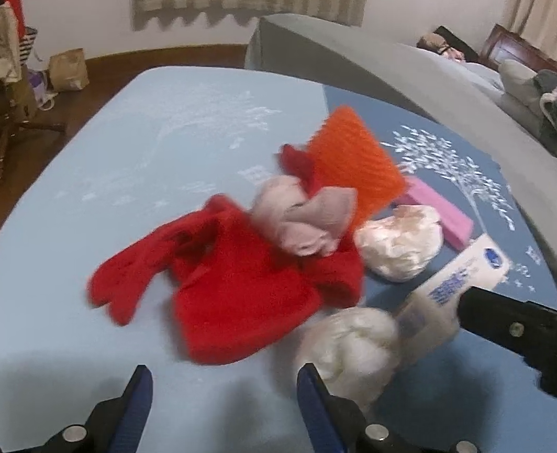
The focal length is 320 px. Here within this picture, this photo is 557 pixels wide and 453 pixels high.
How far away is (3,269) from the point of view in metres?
0.158

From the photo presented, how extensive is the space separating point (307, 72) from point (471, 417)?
133.5cm

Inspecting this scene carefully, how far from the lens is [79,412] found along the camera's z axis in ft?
0.379

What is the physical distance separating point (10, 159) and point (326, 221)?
4.803ft

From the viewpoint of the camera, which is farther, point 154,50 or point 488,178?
point 154,50

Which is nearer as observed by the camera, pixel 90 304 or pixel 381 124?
pixel 90 304

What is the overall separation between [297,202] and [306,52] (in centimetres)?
127.5

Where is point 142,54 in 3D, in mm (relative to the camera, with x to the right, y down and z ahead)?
(-786, -1138, 1705)

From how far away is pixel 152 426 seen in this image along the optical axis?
0.122 metres

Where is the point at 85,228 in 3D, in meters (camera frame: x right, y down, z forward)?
(-0.135, -0.003, 0.197)

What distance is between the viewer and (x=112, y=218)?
0.684ft

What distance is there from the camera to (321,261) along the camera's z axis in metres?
0.188

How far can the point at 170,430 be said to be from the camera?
12.3 centimetres

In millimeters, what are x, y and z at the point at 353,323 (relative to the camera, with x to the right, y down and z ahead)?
(33, 40, 132)

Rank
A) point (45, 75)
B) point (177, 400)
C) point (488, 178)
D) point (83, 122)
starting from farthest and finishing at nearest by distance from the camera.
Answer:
1. point (45, 75)
2. point (83, 122)
3. point (488, 178)
4. point (177, 400)

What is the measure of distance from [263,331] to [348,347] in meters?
0.049

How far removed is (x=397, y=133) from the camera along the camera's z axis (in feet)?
1.334

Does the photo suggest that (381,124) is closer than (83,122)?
Yes

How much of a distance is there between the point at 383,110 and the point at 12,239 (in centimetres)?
48.8

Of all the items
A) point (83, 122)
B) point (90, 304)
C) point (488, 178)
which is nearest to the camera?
point (90, 304)

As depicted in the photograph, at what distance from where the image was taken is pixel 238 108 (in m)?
0.362

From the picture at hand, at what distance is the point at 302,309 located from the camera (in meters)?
0.175

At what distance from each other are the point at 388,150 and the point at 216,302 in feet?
0.963
